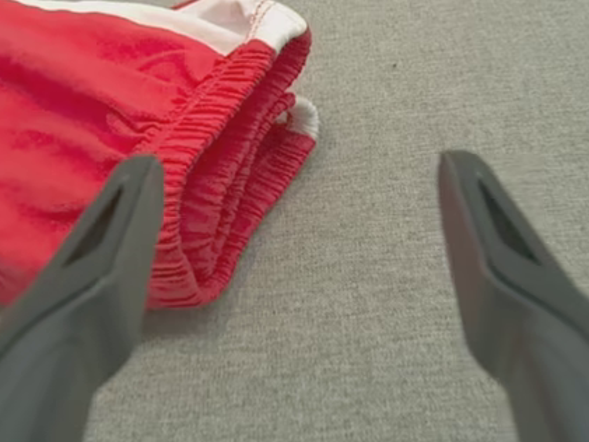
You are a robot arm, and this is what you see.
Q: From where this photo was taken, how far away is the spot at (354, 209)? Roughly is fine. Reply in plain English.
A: The spot at (354, 209) has a depth from the camera of 24 centimetres.
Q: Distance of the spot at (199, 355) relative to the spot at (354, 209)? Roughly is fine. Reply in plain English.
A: The segment joining the spot at (354, 209) and the spot at (199, 355) has a length of 7 centimetres.
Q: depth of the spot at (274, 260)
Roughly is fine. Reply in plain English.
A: Looking through the camera, the spot at (274, 260) is about 23 centimetres away.
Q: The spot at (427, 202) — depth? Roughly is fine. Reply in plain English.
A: The depth of the spot at (427, 202) is 24 centimetres.
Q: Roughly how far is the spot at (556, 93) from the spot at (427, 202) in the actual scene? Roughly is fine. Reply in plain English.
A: The straight-line distance between the spot at (556, 93) and the spot at (427, 202) is 8 centimetres.
